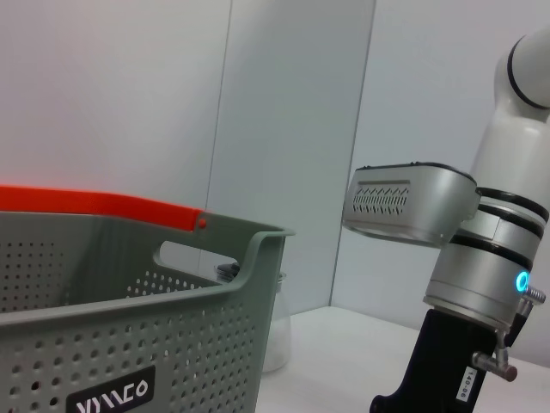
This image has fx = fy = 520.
Going by depth from the camera, is the grey perforated bin at (129, 345) the nearer one relative to pixel (446, 315)?
(1) Yes (2) No

1

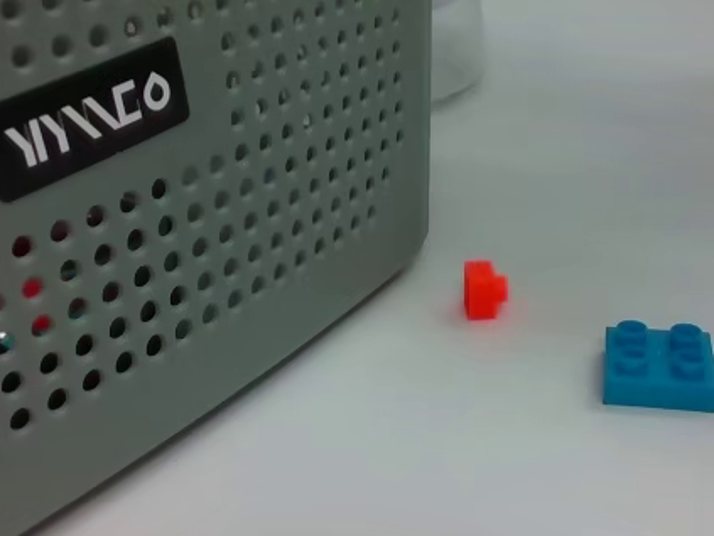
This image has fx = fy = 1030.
Going by depth from the camera, is the orange block at (485, 289) the nearer one relative to pixel (465, 184)?
(1) No (2) Yes

2

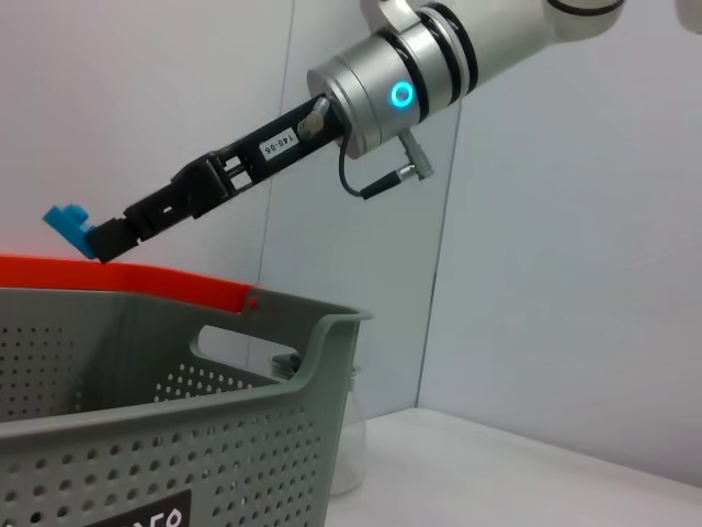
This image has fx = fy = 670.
Going by depth from the camera, is pixel (423, 468) the nearer one relative to pixel (173, 69)?
(1) Yes (2) No

2

